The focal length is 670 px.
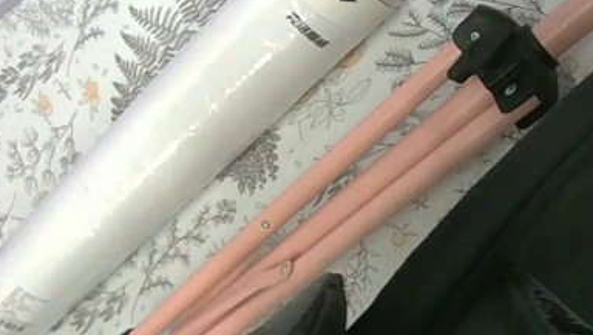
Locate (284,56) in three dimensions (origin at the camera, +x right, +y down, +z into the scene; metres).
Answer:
(-0.004, -0.060, 0.375)

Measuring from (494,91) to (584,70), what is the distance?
6.5 cm

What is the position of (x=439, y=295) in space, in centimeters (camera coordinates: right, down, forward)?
(2.8, 2.5, 12.8)

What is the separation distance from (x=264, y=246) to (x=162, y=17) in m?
0.208

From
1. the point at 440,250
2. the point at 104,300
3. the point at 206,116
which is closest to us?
the point at 440,250

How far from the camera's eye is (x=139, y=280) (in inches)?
20.14

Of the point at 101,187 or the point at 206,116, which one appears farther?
the point at 101,187

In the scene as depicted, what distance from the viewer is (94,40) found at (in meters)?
0.557

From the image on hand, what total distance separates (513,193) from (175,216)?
386mm

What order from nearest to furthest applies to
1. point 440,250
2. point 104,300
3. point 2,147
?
point 440,250 < point 104,300 < point 2,147

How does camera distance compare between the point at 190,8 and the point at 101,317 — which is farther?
the point at 101,317

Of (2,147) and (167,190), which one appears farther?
(2,147)

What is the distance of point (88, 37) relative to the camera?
56.2 cm

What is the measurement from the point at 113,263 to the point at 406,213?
22.5 cm

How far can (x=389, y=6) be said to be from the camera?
365 millimetres

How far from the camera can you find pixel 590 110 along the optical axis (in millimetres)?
131

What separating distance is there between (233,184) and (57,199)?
116mm

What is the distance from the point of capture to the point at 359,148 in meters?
0.350

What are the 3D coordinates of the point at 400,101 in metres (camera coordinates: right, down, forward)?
(0.053, -0.033, 0.332)

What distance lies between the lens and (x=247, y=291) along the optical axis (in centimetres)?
38.4

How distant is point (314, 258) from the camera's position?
363 mm

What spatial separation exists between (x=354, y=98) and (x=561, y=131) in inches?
10.94

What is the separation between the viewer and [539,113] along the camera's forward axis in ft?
0.945
